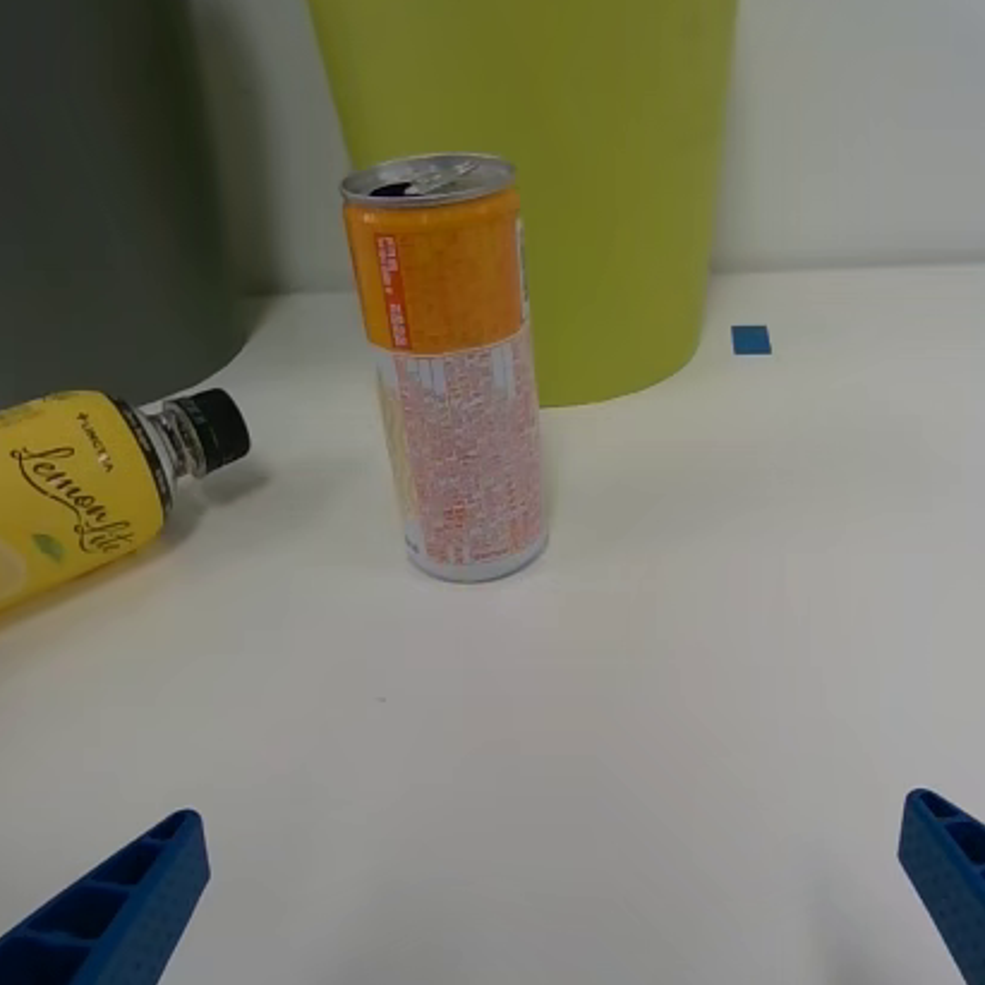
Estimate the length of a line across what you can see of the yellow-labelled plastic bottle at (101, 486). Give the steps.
True span ~ 6.1 cm
Opposite edges: (66, 393), (127, 555)
Span in the image = sqrt((127 - 66)**2 + (555 - 393)**2) = 173 px
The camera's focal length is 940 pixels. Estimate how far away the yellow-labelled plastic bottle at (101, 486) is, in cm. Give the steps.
Depth = focal length * true span / span in the image = 940 * 6.1 / 173 = 33.1 cm
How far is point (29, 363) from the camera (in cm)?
44.6
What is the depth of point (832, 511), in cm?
35.5
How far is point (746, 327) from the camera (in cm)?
50.5
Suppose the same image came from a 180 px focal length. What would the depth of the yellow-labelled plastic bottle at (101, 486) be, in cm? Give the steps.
Depth = focal length * true span / span in the image = 180 * 6.1 / 173 = 6.3 cm
